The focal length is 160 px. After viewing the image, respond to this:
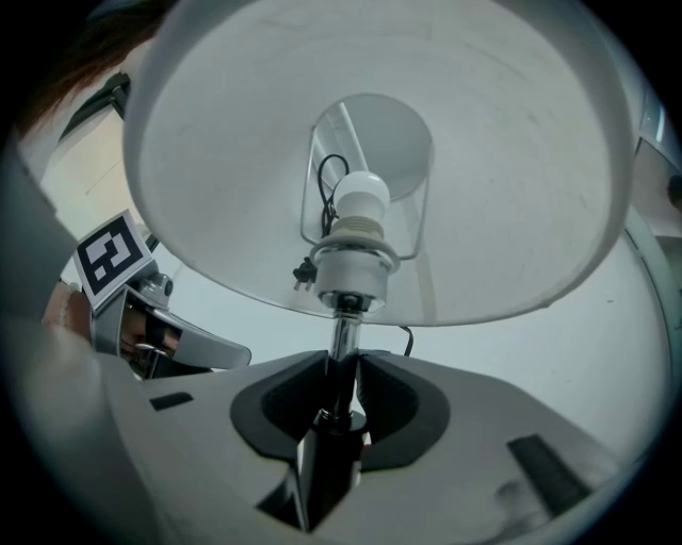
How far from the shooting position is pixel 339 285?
0.097 metres

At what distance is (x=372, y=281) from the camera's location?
98mm

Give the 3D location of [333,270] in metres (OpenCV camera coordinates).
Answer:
(-0.006, 0.000, 0.100)

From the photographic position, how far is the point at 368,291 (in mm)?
97

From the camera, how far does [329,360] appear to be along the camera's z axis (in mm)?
95

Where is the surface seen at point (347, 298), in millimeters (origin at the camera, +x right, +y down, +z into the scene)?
(4, 17, 99)

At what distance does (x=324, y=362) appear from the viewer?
92 mm

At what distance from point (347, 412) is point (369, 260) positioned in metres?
0.101

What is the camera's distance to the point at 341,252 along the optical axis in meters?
0.100

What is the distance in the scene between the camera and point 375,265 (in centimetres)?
10.0

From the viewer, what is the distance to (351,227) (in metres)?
0.104

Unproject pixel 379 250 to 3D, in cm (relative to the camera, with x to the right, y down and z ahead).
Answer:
(2.4, -1.3, 10.0)

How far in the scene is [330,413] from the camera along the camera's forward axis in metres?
0.085
